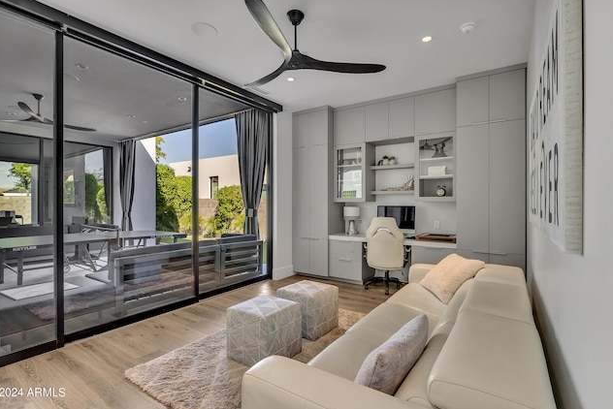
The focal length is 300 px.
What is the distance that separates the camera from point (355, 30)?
2801 mm

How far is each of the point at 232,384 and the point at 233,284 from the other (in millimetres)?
2380

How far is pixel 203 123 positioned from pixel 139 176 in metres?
1.06

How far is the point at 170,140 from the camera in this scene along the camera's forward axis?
158 inches

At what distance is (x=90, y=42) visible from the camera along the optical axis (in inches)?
108

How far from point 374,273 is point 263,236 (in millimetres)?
1937

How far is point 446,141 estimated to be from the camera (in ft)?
13.9

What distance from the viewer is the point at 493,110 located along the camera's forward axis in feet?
11.8

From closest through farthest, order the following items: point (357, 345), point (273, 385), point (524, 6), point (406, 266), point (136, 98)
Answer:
point (273, 385) < point (357, 345) < point (524, 6) < point (136, 98) < point (406, 266)

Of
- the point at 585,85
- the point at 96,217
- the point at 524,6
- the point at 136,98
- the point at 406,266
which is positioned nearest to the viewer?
the point at 585,85

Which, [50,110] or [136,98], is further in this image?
[136,98]

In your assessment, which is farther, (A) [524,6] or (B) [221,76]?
(B) [221,76]

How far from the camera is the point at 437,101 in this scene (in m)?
4.18

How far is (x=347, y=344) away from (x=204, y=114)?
353cm

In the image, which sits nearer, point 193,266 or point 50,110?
point 50,110

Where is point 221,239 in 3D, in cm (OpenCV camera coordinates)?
(-125, 52, 446)

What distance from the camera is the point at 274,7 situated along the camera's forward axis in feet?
8.10

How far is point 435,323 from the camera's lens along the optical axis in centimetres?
220

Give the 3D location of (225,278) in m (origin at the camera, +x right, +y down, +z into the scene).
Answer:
(-1.18, 1.08, 4.41)

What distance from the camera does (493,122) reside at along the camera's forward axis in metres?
3.61

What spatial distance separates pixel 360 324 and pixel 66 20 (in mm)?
3354

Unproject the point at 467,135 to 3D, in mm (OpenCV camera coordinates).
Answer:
(2009, -868, 3777)

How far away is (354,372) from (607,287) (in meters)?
1.15
